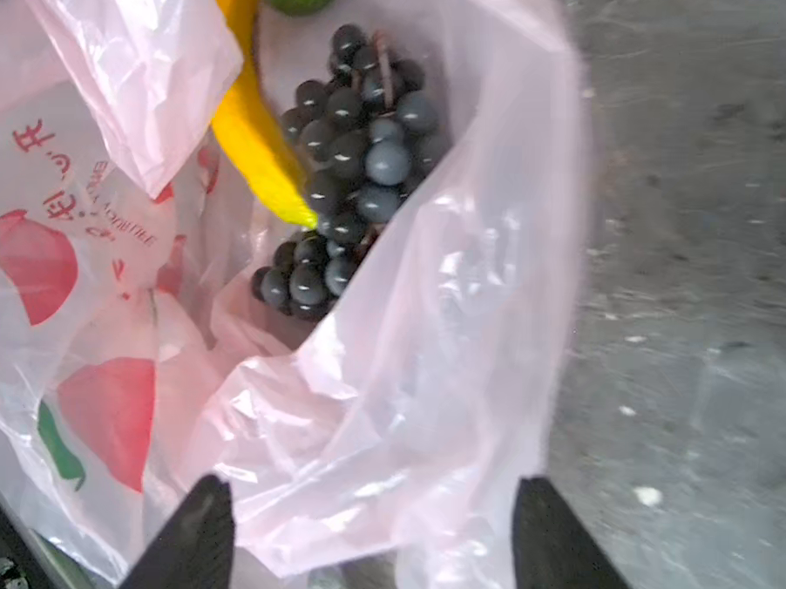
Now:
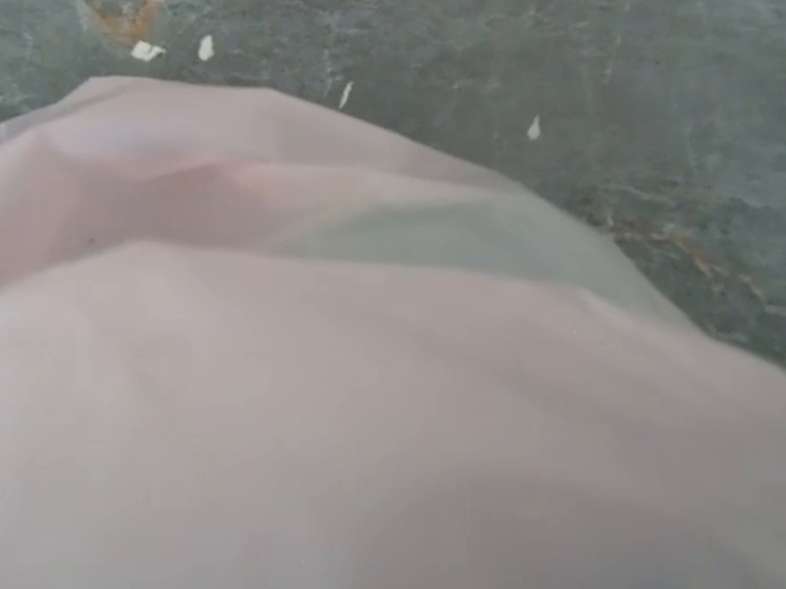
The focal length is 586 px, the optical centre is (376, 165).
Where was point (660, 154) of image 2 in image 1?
out of view
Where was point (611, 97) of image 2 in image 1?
out of view
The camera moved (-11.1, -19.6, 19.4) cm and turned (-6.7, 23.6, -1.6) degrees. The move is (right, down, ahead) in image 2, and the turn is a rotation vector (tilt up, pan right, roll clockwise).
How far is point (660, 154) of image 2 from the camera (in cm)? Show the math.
In image 1: out of view, so can't triangulate
Depth ≈ 11.5 cm
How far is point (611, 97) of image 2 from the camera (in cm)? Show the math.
In image 1: out of view, so can't triangulate
Depth ≈ 11.8 cm
